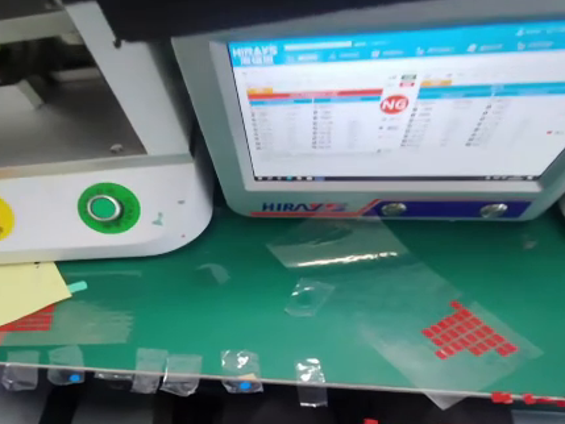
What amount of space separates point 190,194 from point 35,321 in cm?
22.3

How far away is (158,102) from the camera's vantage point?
1.096 feet

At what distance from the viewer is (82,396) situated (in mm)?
829

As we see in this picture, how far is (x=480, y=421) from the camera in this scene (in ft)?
1.092

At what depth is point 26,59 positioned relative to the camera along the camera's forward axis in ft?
1.501

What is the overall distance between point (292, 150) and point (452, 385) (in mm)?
270

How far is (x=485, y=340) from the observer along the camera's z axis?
33.3cm

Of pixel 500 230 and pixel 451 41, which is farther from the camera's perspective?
pixel 500 230

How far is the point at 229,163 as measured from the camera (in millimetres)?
368

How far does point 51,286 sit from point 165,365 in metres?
0.170

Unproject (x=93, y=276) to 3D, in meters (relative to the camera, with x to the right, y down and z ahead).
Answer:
(-0.191, 0.082, 0.406)

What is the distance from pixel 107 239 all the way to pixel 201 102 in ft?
0.596

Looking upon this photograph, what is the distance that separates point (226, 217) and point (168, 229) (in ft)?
0.277

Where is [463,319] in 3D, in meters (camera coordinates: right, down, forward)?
(0.152, 0.118, 0.349)

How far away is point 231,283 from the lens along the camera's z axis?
1.266ft

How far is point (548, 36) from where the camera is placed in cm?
27.3

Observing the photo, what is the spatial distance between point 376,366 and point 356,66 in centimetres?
27.0

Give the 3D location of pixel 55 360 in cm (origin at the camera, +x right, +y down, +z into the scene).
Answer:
(-20.8, 17.3, 33.5)

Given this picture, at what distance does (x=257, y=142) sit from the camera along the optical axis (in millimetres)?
350
